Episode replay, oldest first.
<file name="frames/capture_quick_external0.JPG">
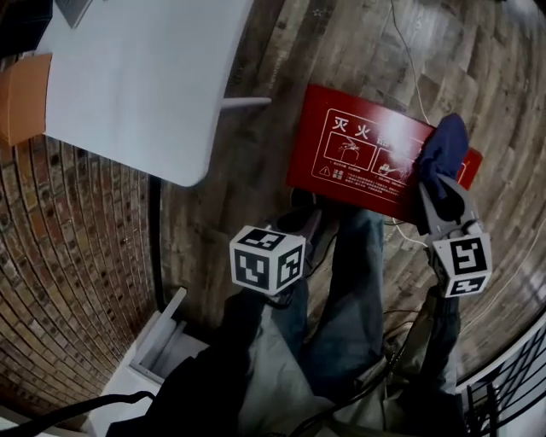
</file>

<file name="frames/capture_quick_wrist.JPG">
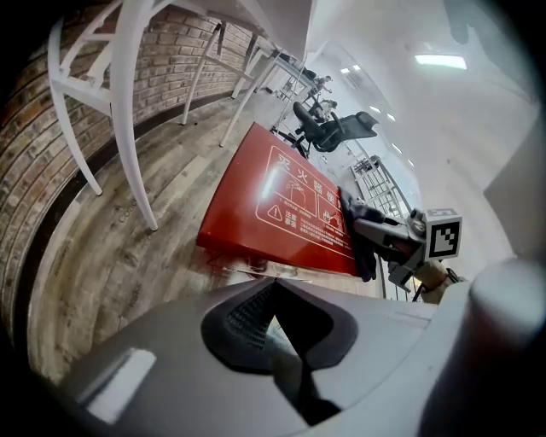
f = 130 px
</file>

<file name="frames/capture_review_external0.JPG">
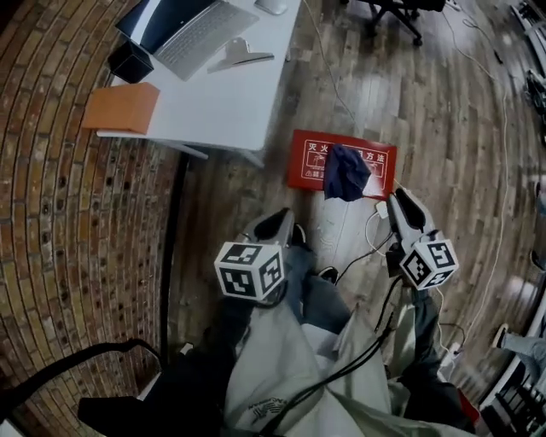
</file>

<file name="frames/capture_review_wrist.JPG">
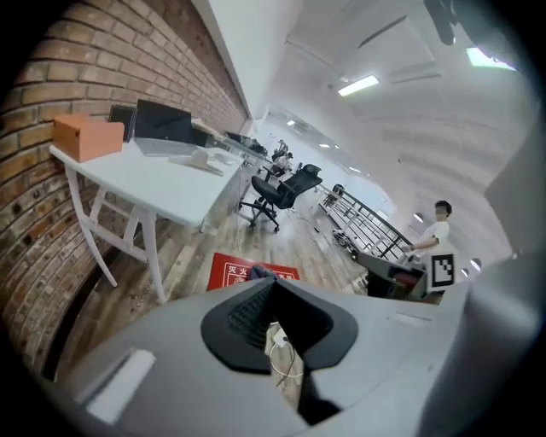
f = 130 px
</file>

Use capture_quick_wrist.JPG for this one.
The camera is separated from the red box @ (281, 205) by 6 in.
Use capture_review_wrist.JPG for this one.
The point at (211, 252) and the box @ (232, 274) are 29 in apart.
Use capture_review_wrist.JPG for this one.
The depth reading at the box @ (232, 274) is 15 in.
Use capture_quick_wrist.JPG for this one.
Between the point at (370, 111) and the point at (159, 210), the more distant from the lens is the point at (370, 111).
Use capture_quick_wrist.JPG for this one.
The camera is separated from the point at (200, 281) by 19 in.
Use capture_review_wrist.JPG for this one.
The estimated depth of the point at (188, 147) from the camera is 19 in.
